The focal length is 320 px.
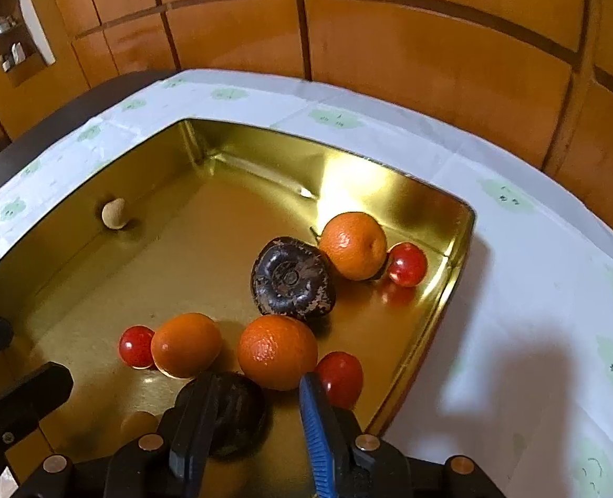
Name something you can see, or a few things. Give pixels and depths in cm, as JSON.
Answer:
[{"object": "shallow gold tin tray", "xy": [55, 222], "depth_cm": 21.1}, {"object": "white cloth", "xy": [528, 328], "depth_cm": 18.9}]

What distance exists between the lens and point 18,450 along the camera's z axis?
0.306 feet

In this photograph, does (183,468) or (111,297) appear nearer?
(183,468)

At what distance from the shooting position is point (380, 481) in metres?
0.060

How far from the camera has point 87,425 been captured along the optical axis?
0.468 feet

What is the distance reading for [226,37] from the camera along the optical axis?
1.682 feet

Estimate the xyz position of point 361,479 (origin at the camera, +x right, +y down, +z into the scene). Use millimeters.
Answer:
(16, 56, 65)

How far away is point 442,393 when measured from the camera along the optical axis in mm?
162

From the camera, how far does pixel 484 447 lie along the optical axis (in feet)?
0.457

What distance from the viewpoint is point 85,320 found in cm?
19.4

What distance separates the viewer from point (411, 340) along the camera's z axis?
18.1cm

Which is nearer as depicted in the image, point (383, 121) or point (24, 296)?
point (24, 296)

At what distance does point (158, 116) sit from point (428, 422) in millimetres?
497

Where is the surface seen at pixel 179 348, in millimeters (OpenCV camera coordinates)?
(-65, 50, 150)

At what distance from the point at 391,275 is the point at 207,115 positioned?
0.337 metres

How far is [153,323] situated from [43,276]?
13.2 cm

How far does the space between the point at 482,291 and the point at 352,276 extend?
4.10 inches

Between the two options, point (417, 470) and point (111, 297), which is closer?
point (417, 470)
